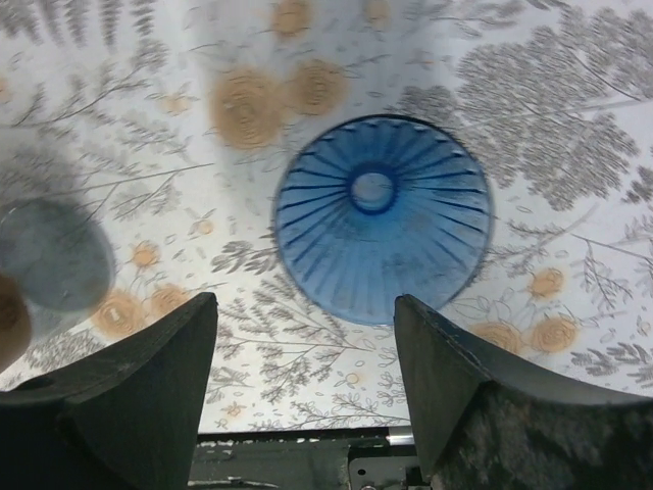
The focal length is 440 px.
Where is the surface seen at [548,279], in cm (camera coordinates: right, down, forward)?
(14.0, 2.2, 28.3)

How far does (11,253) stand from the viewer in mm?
292

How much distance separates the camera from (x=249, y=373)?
0.319 metres

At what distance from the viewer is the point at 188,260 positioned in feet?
0.950

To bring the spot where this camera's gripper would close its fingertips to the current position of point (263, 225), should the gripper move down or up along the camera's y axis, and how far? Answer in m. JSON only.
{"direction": "up", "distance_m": 0.033}

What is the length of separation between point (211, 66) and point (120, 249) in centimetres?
13.3

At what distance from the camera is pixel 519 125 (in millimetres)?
253

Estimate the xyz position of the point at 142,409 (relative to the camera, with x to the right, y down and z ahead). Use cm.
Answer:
(-3.5, 3.2, 8.2)

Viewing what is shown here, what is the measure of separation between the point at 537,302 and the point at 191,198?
0.231 metres

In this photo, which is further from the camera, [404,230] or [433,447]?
[404,230]

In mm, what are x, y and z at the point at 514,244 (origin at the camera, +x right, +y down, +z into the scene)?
(116, 0, 276)

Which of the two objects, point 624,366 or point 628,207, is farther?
point 624,366

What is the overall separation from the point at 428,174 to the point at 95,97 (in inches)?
7.92

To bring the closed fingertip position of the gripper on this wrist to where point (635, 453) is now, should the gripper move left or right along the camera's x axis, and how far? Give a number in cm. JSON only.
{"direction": "right", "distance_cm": 3.9}

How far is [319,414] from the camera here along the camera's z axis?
1.077 ft

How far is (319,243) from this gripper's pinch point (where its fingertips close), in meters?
0.132

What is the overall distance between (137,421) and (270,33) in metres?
0.219

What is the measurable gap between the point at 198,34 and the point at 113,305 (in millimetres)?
189

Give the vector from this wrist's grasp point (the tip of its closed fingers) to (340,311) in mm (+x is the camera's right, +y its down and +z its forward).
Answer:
(16, 24, 145)

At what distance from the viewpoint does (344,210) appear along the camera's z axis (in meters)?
0.272

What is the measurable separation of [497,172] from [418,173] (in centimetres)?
4.7

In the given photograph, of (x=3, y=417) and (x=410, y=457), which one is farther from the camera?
(x=410, y=457)

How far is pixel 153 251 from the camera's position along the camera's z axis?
0.288m

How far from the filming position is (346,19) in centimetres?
23.8

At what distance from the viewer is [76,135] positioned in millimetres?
264

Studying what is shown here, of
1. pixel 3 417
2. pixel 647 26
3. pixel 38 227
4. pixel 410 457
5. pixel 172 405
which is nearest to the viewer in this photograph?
pixel 3 417

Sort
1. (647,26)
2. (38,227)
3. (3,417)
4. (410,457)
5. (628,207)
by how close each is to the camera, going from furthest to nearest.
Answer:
1. (410,457)
2. (38,227)
3. (628,207)
4. (647,26)
5. (3,417)
